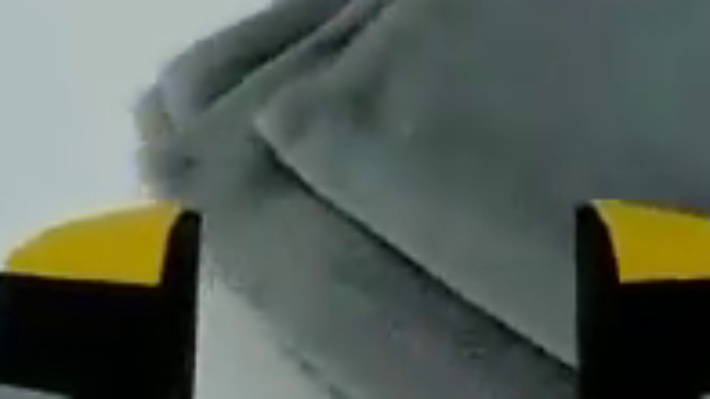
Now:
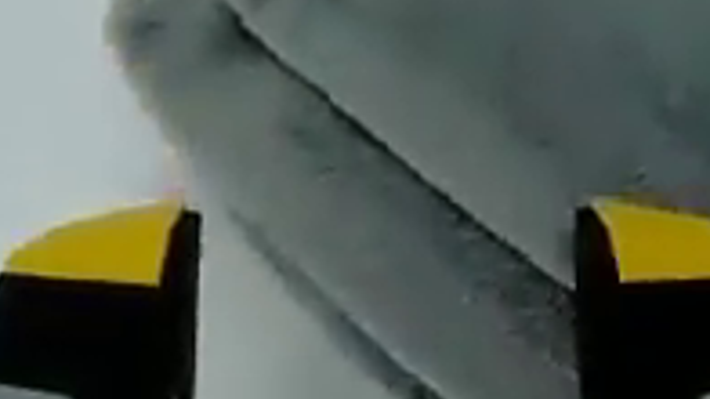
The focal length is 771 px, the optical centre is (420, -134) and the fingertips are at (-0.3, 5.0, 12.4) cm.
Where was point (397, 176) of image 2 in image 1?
[436, 299]
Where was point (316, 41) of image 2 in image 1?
[354, 175]
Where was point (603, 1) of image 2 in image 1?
[629, 113]
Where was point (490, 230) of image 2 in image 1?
[524, 336]
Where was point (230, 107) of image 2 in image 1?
[270, 244]
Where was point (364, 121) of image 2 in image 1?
[401, 246]
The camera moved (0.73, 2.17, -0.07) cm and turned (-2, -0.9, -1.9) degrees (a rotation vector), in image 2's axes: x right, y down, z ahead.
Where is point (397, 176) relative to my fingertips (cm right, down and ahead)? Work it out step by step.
Same point in image 1: (436, 299)
Lens distortion: too large to triangulate
Estimated depth ~ 13.9 cm
Right of the camera ~ -0.4 cm
Down from the camera ~ 5.9 cm
From the fingertips = (right, down, depth) - fingertips = (-0.4, 5.9, 13.9) - (-0.3, 5.0, 12.4) = (-0.1, 0.9, 1.5) cm
Would closing now pinch that exact spot? maybe
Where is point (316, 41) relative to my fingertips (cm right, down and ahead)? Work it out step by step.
Same point in image 1: (354, 175)
Lens distortion: too large to triangulate
Estimated depth ~ 15.9 cm
Right of the camera = (x - centre x) * depth / focal length = (316 - 420) * 15.9 / 771 = -2.1 cm
Down from the camera = (y - centre y) * depth / focal length = (41 - (-134)) * 15.9 / 771 = 3.6 cm
From the fingertips = (right, down, depth) - fingertips = (-2.1, 3.6, 15.9) - (-0.3, 5.0, 12.4) = (-1.8, -1.4, 3.5) cm
Would closing now pinch that exact spot? no
